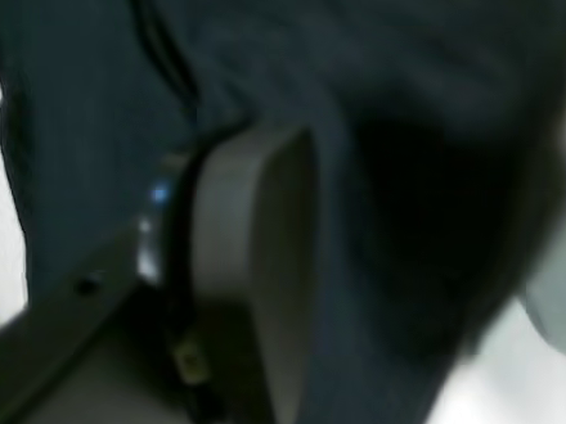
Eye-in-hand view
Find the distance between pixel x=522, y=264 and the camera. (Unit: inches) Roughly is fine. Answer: about 5 in
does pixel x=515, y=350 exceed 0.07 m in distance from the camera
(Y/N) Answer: Y
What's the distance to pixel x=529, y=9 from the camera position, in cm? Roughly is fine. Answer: about 11 cm
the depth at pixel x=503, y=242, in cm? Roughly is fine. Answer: about 13 cm
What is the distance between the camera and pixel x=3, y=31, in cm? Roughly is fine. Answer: about 38 cm
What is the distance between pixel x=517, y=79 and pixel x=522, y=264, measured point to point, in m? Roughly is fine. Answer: about 0.03 m
